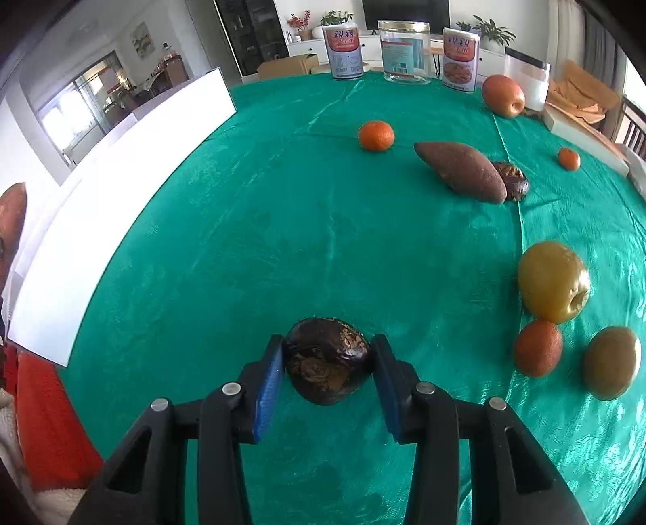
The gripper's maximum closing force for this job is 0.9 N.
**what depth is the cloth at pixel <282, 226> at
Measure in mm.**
190 mm or so.

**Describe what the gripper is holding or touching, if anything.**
The gripper has a dark brown, shiny, roundish fruit-like object between its jaws.

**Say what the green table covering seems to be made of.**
It seems to be made of a thin, shiny, wrinkled plastic-like material.

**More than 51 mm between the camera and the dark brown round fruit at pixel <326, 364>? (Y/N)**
Y

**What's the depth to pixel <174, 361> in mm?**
147 mm.

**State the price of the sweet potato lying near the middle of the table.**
I can't tell its price from the photo.

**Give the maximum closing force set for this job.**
0.9 N

